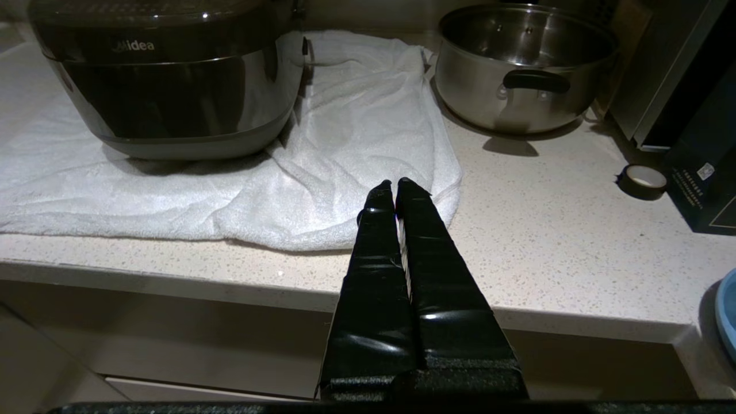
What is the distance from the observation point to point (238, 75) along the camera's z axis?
1.257 feet

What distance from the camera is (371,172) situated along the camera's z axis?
0.478 metres

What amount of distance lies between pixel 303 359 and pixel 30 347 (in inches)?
17.75

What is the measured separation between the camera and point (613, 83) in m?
0.554

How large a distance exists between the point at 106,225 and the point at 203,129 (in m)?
0.157

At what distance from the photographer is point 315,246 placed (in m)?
0.389

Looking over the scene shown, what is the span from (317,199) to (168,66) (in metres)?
0.200

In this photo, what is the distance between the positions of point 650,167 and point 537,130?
147mm

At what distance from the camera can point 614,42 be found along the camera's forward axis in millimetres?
519

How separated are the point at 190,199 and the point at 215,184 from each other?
3.5cm

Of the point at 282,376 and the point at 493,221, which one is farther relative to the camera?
the point at 282,376

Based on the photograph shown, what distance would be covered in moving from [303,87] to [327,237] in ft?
1.091

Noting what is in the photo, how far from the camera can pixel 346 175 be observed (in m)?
0.468

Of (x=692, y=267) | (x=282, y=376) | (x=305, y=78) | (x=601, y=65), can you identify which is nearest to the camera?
(x=692, y=267)

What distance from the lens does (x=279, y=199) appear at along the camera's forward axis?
0.436 m

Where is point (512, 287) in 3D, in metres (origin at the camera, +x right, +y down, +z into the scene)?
(0.147, 0.081, 0.376)

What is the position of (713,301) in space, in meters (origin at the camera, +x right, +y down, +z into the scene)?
(0.336, 0.091, 0.358)

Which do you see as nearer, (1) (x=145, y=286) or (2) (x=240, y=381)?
(1) (x=145, y=286)

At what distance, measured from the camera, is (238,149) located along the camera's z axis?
1.447 feet

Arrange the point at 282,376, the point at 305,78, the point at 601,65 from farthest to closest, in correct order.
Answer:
the point at 305,78 > the point at 282,376 > the point at 601,65

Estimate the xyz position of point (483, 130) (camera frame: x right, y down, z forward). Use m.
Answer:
(0.177, -0.119, 0.570)

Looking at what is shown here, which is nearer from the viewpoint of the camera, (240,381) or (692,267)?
(692,267)

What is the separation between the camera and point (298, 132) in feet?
1.683
